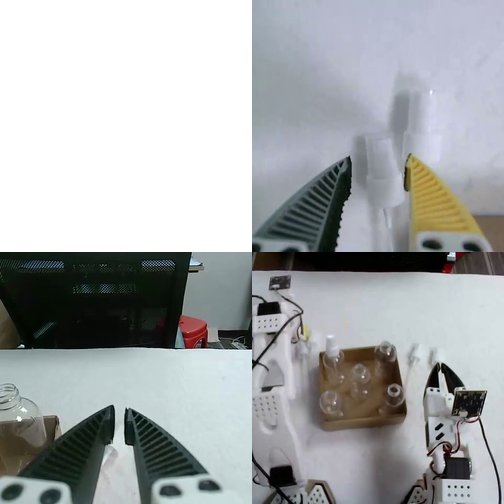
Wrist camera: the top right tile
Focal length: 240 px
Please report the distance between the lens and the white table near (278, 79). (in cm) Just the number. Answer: 14.4
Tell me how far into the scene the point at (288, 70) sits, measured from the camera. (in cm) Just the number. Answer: 14.4
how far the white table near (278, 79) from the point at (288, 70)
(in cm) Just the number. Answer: 0.8
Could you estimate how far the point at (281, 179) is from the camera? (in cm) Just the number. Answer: 15.1
